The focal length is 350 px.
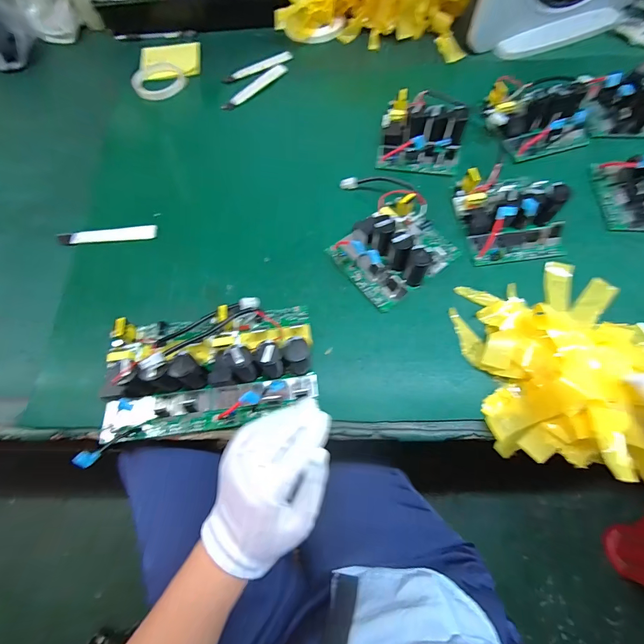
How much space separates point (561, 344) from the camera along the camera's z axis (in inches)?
13.73

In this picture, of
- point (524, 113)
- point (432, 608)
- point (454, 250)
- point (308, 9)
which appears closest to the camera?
point (432, 608)

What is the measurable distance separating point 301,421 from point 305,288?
8.02 inches

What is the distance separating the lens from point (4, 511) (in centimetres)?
110.2

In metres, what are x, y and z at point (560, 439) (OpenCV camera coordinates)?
(0.245, 0.120, 0.355)

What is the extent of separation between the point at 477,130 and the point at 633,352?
1.330 feet

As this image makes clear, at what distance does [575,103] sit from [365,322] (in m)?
0.48

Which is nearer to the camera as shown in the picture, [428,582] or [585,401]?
[585,401]

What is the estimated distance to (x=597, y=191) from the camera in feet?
1.65

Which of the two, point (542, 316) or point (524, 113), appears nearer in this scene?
point (542, 316)

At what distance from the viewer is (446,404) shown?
1.293 feet

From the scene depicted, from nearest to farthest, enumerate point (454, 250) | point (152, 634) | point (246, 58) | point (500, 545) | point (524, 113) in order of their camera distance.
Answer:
point (152, 634), point (454, 250), point (524, 113), point (246, 58), point (500, 545)

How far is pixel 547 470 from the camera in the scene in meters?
1.00

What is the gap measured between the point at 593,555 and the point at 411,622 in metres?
0.94

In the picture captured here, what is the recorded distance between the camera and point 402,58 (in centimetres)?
64.9

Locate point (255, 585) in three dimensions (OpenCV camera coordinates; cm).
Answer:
(-8.2, 32.3, 42.5)

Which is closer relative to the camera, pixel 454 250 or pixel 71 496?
pixel 454 250

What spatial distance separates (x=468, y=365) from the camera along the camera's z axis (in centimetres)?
41.3

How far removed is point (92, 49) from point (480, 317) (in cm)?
90.5

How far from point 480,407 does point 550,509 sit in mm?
871

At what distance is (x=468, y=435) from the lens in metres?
0.38

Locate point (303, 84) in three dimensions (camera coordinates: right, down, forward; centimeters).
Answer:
(-3.4, -43.1, 62.8)

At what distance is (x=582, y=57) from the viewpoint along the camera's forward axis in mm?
652
